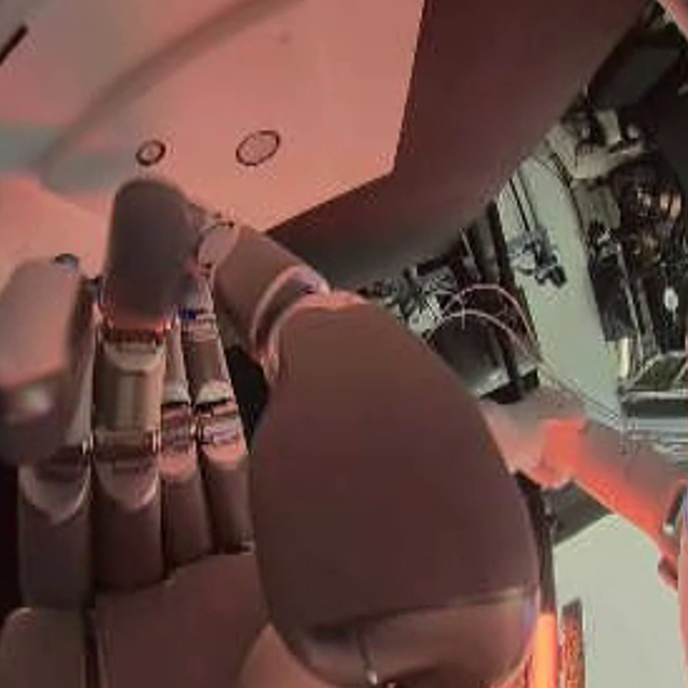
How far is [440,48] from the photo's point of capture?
0.141 m

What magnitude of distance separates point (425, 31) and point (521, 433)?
459mm

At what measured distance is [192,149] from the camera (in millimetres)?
124

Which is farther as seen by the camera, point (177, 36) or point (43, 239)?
point (43, 239)

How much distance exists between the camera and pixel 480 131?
0.240 m

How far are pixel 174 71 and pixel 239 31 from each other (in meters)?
0.024

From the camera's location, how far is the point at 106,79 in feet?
0.249

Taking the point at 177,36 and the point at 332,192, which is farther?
the point at 332,192

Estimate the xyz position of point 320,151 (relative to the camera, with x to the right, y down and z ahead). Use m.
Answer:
(-0.011, -0.086, 0.178)

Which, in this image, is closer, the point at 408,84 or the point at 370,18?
the point at 370,18

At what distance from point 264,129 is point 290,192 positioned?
0.067 metres

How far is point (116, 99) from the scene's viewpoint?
84 millimetres

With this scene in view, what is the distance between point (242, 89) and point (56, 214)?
0.310ft

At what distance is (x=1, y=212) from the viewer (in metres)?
0.086

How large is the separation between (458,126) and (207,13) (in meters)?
0.192

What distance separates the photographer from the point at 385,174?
0.244 meters

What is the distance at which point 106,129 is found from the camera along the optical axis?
0.090 m

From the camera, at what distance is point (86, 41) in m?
0.062

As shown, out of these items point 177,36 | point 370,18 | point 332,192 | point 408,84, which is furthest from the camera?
point 332,192

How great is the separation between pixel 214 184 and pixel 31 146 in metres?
0.091

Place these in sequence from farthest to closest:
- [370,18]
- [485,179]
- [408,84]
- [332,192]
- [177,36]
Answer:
[485,179]
[332,192]
[408,84]
[370,18]
[177,36]

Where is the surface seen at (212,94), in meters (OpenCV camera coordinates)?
(-0.045, -0.074, 0.104)

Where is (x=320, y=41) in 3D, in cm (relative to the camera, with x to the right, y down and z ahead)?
(-0.4, -9.0, 10.7)
